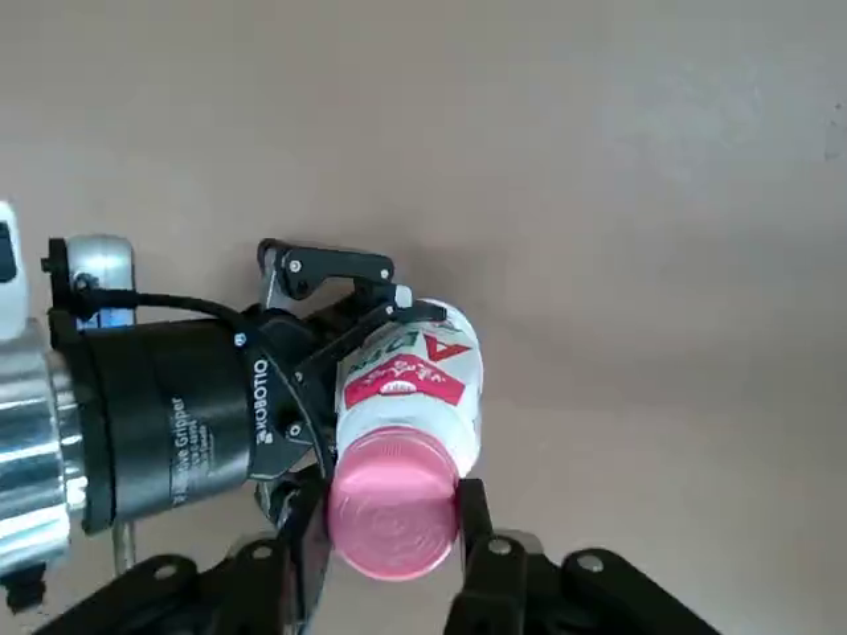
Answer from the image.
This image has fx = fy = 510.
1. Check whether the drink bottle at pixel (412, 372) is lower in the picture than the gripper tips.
No.
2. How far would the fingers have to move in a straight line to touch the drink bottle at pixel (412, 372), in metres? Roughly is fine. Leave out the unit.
0.05
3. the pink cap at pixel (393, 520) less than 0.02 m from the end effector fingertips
Yes.
